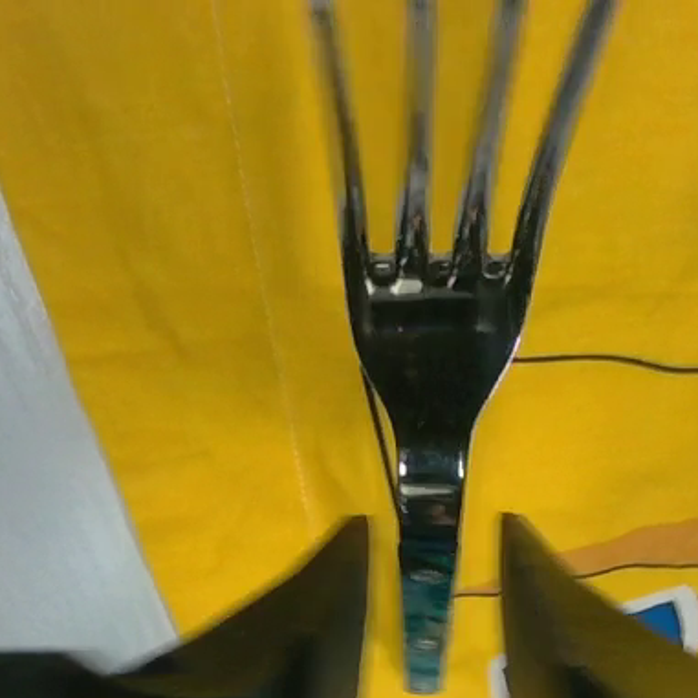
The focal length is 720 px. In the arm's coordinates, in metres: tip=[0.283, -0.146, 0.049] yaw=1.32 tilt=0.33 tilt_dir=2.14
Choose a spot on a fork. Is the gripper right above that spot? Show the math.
Fork: pixel (436, 319)
Going straight down, the gripper lands at: (401, 439)
Offset right in the image ≈ 0.000 m
Offset up in the image ≈ 0.052 m
Image right, in the arm's axes = (cos(yaw), sin(yaw)) = (cos(1.32), sin(1.32)) = (0.248, 0.969)
Image up, in the arm's axes = (-sin(yaw), cos(yaw)) = (-0.969, 0.248)
Move = offset right × image right + offset up × image up = 0.000 × (0.248, 0.969) + 0.052 × (-0.969, 0.248) = (-0.050, 0.013) m
Target = tip + move = (0.283, -0.146) + (-0.050, 0.013) = (0.233, -0.133) m
Distance to move = √((-0.050)² + 0.013²) = 0.052 m
Lined up (within 0.02 m)? 0.052 ≥ 0.02, so no
